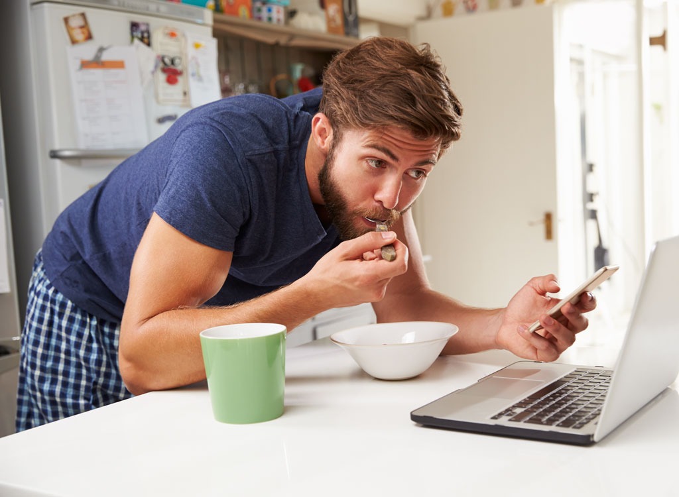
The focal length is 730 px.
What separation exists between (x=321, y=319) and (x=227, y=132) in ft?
5.31

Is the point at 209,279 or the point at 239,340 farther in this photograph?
the point at 209,279

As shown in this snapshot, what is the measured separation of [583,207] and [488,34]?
1.25m

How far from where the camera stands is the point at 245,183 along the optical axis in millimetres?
1145

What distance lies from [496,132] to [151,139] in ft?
7.15

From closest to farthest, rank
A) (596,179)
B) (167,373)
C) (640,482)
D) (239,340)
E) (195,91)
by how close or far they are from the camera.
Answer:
(640,482), (239,340), (167,373), (195,91), (596,179)

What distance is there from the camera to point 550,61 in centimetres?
374

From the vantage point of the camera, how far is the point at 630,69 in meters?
4.95

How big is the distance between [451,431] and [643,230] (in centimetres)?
340

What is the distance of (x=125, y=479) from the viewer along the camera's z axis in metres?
0.70

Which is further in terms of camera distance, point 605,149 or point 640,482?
point 605,149

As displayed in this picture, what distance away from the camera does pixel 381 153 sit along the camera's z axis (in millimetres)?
1176

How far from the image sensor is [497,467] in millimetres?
667

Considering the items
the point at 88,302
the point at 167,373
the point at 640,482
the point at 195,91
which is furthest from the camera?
the point at 195,91

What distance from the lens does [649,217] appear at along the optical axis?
3.84 m

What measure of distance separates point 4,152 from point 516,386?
1.85m

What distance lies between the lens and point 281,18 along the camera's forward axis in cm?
322

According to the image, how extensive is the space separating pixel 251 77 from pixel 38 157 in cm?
146

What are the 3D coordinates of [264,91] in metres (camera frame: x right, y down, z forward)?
(-0.35, -0.75, 3.46)

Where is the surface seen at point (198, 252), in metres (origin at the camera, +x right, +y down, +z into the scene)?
(-0.20, 0.01, 1.06)

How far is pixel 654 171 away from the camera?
5.10 m

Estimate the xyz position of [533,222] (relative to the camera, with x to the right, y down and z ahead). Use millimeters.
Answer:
(1023, -138, 3846)

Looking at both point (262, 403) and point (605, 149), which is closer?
point (262, 403)
